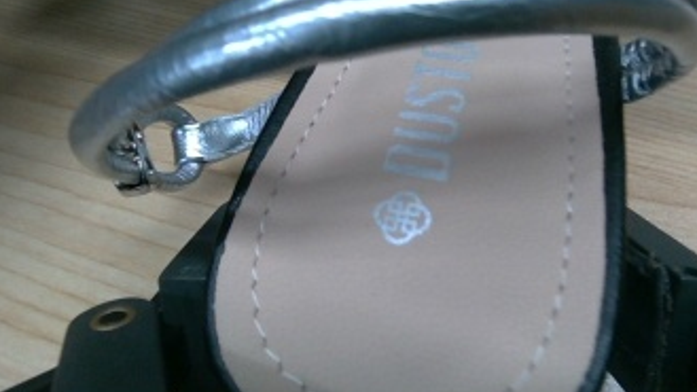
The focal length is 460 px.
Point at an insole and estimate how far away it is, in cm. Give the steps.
Position in the image: (412, 295)
Edges: (224, 245), (610, 240)
Apparent span = sqrt((610 - 224)^2 + (245 - 240)^2) = 386 px
Actual span: about 4.6 cm
Depth = focal length * actual span / apparent span = 460 * 4.6 / 386 = 5.5 cm
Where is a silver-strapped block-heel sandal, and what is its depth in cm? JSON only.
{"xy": [416, 268], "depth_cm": 5.2}
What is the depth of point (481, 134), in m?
0.060
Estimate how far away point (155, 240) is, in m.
0.121
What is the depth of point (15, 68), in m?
0.157
